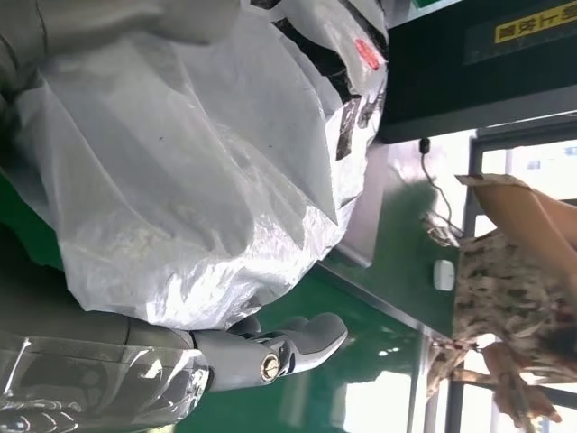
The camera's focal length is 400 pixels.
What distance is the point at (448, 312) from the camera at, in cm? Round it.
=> About 74 cm.
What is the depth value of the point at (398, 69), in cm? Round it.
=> About 48 cm.
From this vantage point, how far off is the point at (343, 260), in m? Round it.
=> About 0.46 m.
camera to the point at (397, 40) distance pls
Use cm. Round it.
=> About 50 cm.
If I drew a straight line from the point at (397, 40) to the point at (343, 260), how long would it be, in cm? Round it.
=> About 27 cm.
